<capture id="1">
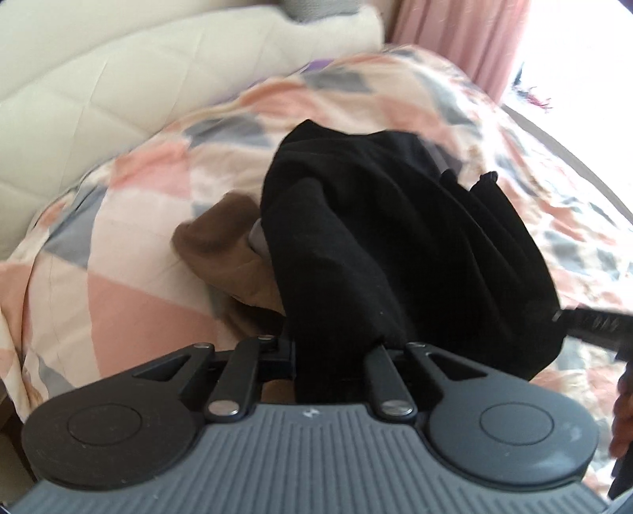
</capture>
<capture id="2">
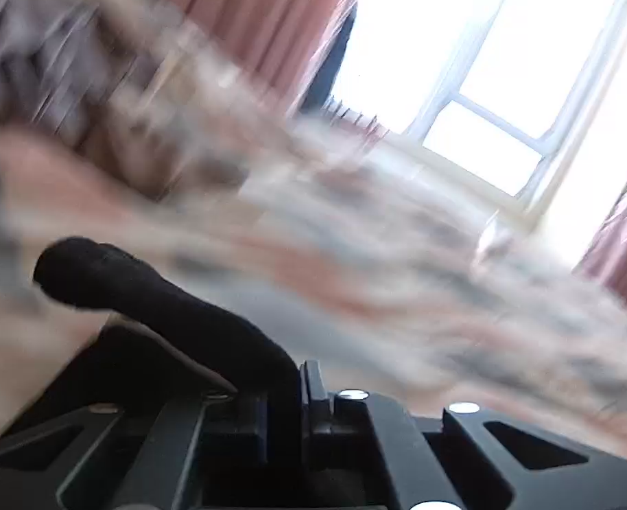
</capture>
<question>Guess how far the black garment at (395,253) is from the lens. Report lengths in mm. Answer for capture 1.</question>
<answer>181 millimetres</answer>
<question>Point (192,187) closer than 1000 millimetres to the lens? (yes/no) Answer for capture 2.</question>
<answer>yes</answer>
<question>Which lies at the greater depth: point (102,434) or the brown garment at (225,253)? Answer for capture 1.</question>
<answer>the brown garment at (225,253)</answer>
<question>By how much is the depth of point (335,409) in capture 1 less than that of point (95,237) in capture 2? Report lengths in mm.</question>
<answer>283 millimetres</answer>
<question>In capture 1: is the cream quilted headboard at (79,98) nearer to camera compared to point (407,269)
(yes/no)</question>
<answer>no</answer>
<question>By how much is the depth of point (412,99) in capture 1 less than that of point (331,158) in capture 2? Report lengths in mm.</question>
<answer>655 millimetres</answer>
